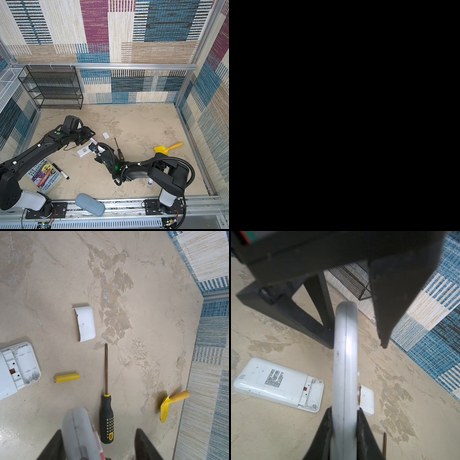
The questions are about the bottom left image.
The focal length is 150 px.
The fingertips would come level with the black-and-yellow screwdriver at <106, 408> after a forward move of 16 cm.
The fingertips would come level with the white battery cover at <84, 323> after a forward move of 18 cm.
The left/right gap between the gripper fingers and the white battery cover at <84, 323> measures 2 cm to the left.
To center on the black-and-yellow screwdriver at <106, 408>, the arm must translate right.
